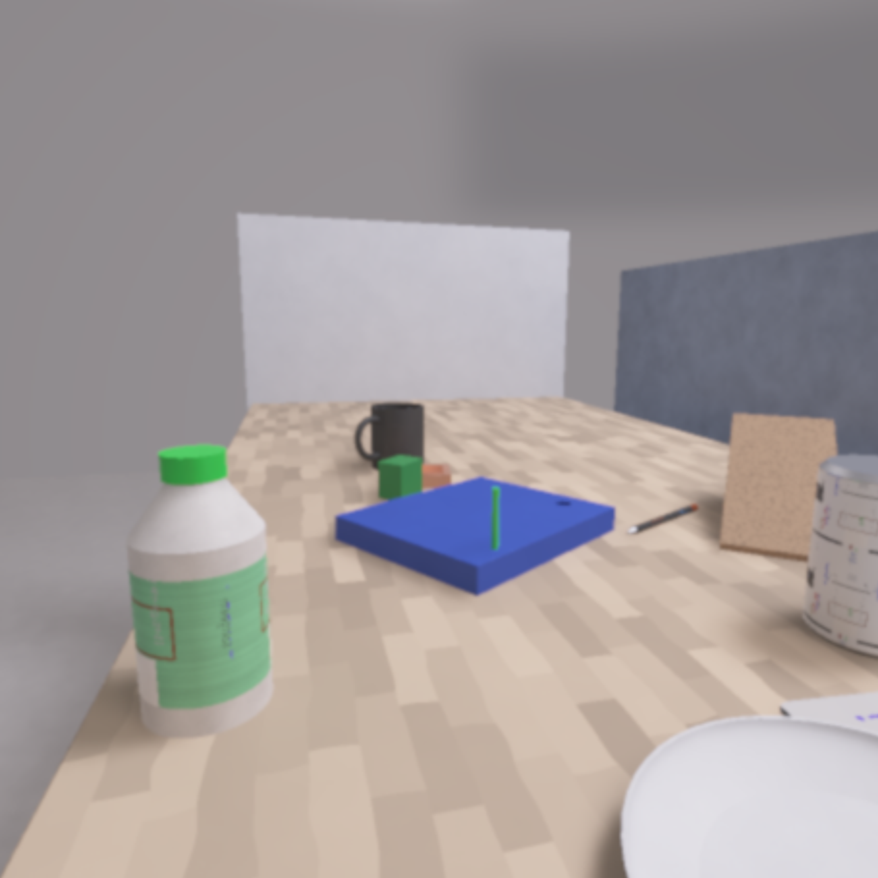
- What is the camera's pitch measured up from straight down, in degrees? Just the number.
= 79
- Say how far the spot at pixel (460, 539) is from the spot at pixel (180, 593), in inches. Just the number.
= 10
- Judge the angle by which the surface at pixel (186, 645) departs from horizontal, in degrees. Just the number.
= 90
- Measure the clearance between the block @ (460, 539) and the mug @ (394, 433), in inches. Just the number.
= 6
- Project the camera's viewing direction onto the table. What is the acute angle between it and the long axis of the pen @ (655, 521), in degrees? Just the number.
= 51
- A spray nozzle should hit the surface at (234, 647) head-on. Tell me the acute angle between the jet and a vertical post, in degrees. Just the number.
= 90
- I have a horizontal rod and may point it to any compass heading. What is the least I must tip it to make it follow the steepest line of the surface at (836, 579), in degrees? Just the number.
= 90
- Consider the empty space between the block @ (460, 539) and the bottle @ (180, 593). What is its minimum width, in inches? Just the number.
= 6
